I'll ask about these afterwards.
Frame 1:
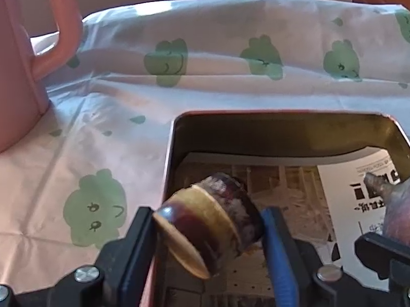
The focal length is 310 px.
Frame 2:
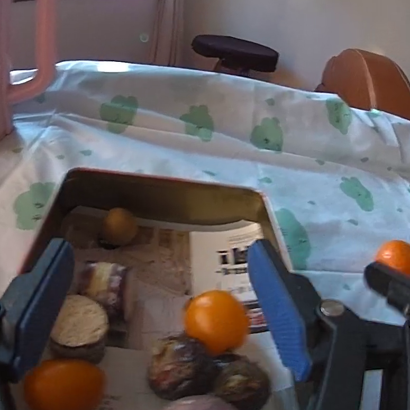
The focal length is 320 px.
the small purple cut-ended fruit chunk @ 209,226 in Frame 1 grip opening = 3 cm
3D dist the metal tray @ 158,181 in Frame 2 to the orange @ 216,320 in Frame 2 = 11 cm
